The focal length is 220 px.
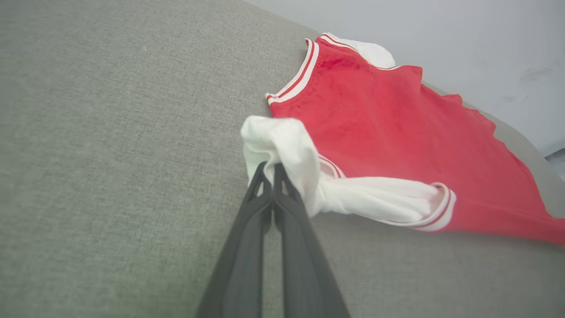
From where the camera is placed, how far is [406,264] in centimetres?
17.1

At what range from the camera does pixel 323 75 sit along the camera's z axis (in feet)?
0.890

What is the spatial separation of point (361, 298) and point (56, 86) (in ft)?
0.884

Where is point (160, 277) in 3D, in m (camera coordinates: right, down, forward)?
(-0.068, 0.071, 0.118)

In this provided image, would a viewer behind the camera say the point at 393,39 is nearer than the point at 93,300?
No

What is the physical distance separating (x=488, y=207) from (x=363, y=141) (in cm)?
16.4

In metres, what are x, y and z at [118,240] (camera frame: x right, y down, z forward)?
(-0.093, 0.051, 0.119)

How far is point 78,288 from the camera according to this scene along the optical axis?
0.344 feet

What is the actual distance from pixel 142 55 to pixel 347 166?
0.211 metres

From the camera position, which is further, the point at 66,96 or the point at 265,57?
the point at 265,57

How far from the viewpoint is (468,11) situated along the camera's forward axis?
1.640ft

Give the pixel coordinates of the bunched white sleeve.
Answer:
(287, 146)

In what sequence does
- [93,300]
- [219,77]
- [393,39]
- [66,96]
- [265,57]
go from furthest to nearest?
[393,39]
[265,57]
[219,77]
[66,96]
[93,300]

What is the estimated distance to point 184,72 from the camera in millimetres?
196

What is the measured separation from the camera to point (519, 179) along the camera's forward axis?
29.9cm

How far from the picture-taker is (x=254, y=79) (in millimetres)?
221

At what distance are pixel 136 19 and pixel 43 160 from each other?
6.91 inches

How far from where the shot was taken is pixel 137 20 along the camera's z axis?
0.724 ft
